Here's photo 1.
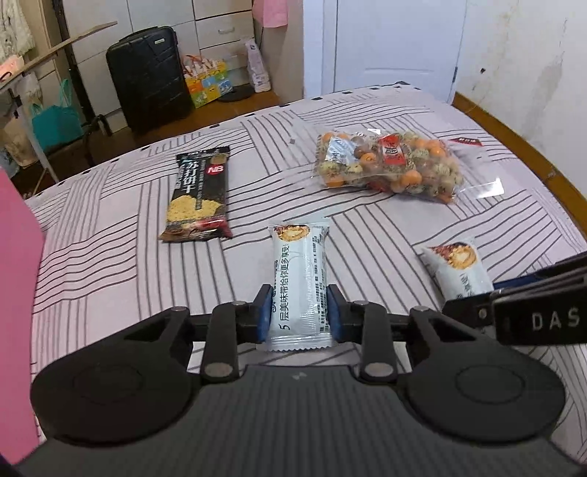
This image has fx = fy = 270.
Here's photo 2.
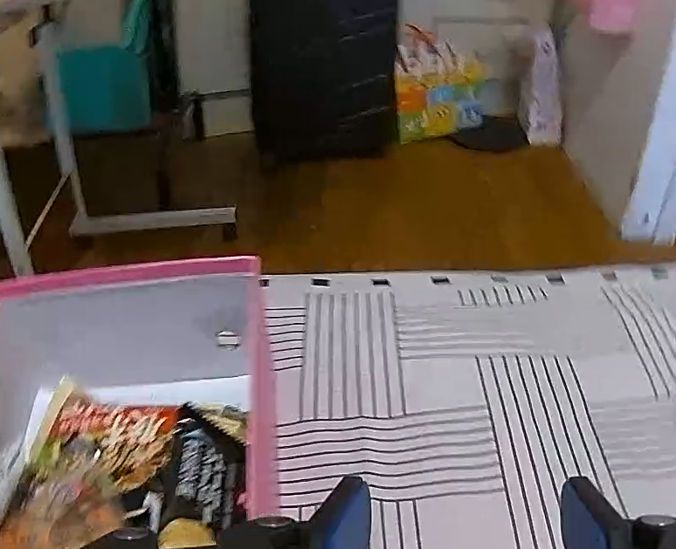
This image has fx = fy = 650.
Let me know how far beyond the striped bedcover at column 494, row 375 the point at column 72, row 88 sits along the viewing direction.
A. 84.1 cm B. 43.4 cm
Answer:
A.
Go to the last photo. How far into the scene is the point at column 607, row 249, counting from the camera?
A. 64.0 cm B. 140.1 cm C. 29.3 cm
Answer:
B.
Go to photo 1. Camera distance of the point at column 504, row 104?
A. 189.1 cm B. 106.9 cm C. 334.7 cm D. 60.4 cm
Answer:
B.
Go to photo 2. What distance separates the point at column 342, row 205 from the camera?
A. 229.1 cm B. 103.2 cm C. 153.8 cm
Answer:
C.
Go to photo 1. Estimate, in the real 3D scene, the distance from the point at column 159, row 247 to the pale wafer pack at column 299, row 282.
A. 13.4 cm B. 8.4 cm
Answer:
A.
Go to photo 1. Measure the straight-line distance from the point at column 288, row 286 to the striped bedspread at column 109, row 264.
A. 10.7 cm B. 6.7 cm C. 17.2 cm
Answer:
C.
